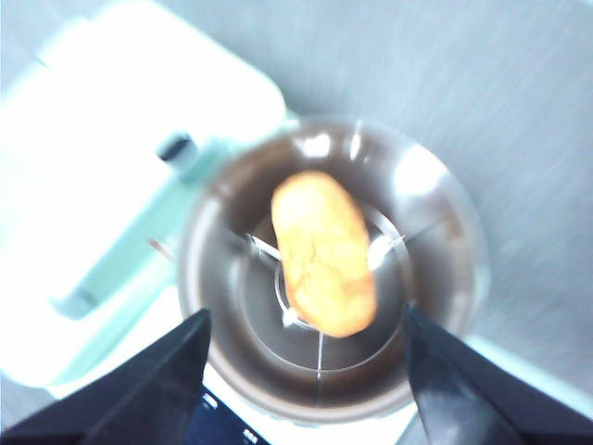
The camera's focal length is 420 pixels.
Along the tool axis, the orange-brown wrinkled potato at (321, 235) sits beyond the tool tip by 9.7 cm.
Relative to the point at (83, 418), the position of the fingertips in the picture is higher.
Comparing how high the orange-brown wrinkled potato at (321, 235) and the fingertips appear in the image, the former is higher.
